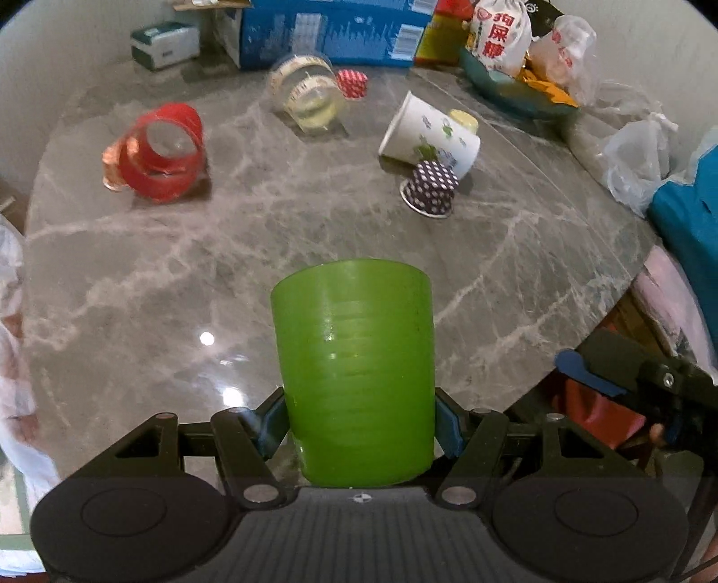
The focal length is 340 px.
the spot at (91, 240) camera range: 0.196 m.
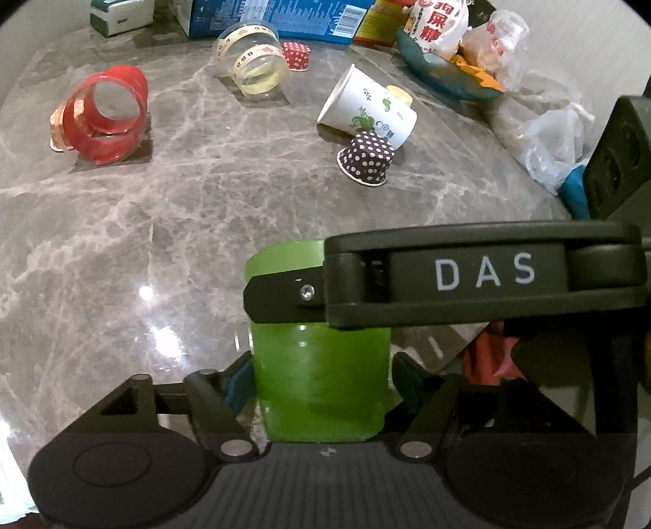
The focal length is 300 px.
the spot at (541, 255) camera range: 0.045 m.
